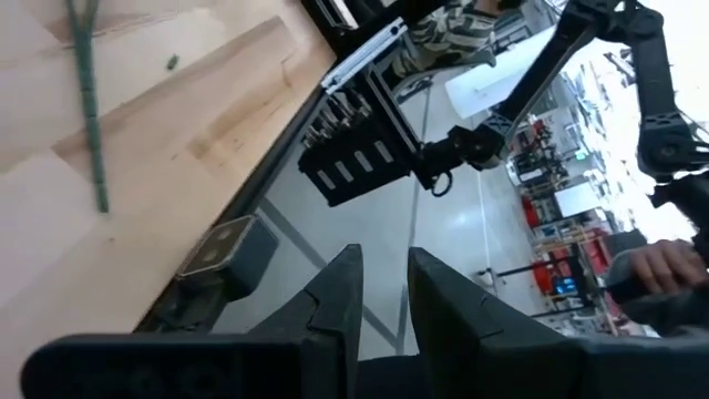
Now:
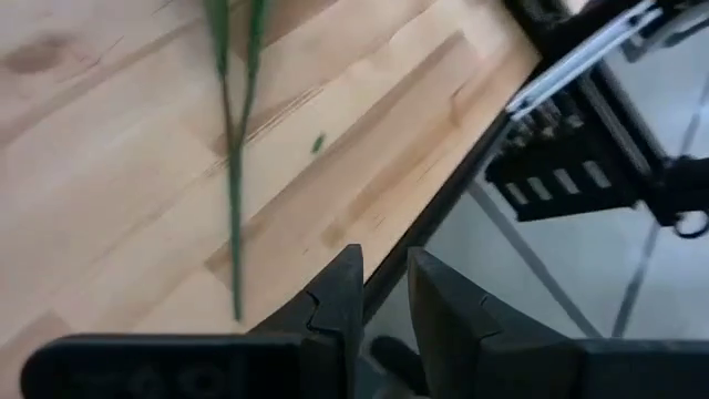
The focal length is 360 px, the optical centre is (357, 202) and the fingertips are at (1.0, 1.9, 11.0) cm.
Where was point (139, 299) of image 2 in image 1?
out of view
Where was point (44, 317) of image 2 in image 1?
out of view
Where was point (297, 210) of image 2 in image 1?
[159, 116]
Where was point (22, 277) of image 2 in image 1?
out of view
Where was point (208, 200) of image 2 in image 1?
[52, 80]
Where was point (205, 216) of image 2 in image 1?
[50, 95]
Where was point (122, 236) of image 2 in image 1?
out of view
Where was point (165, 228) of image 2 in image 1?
out of view
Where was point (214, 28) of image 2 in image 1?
out of view
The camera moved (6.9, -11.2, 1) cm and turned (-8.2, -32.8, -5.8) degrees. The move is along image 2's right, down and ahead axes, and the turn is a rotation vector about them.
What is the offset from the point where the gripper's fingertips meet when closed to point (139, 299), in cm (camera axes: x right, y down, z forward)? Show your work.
In image 1: out of view, so can't triangulate
Depth ≈ 21.4 cm
Right of the camera ≈ -13.1 cm
Down from the camera ≈ 5.9 cm
Offset = (right, down, depth) − fingertips = (-13.1, 5.9, 21.4) − (1.0, 1.9, 11.0) = (-14.1, 4.0, 10.4) cm
Would closing now pinch that exact spot? no
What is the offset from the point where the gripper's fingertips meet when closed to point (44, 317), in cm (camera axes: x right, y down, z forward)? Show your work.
In image 1: out of view, so can't triangulate
Depth ≈ 19.3 cm
Right of the camera ≈ -17.0 cm
Down from the camera ≈ 6.3 cm
Offset = (right, down, depth) − fingertips = (-17.0, 6.3, 19.3) − (1.0, 1.9, 11.0) = (-18.0, 4.4, 8.3) cm
Would closing now pinch that exact spot? no
